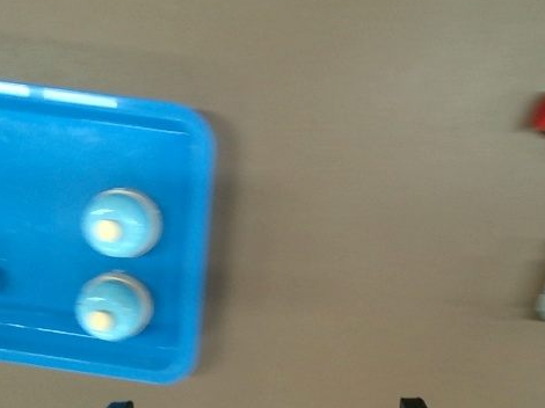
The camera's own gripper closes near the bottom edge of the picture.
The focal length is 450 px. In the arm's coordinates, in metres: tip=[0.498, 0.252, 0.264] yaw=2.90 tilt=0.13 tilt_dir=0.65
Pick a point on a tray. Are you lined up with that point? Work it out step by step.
Tray: pixel (29, 173)
Going straight down, the gripper lands at: (305, 246)
Offset right in the picture ≈ -0.259 m
Offset up in the picture ≈ 0.071 m
Picture right, in the arm's axes = (cos(yaw), sin(yaw)) = (cos(2.90), sin(2.90)) = (-0.971, 0.239)
Picture up, in the arm's axes = (-sin(yaw), cos(yaw)) = (-0.239, -0.971)
Move = offset right × picture right + offset up × picture up = -0.259 × (-0.971, 0.239) + 0.071 × (-0.239, -0.971) = (0.235, -0.131) m
New position = tip + move = (0.498, 0.252) + (0.235, -0.131) = (0.733, 0.121) m
Distance to move = √(0.235² + (-0.131)²) = 0.269 m
Lined up (within 0.02 m)? 0.269 ≥ 0.02, so no
